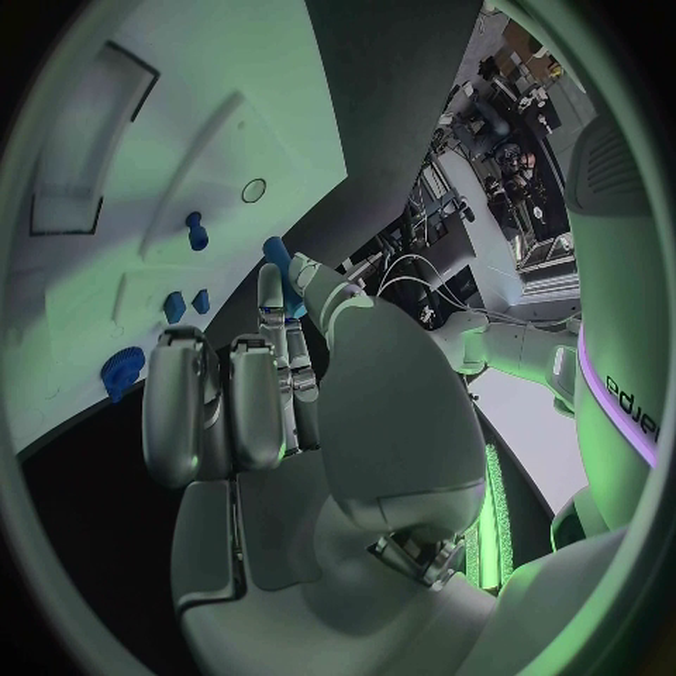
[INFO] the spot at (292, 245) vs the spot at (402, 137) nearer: the spot at (402, 137)
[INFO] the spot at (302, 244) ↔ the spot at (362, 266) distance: 1.44 m
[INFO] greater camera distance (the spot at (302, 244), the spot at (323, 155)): the spot at (302, 244)
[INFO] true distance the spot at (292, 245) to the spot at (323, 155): 0.15 m
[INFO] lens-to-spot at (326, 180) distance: 0.19 m
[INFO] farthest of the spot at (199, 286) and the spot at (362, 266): the spot at (362, 266)
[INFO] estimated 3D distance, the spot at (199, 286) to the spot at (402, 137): 0.30 m
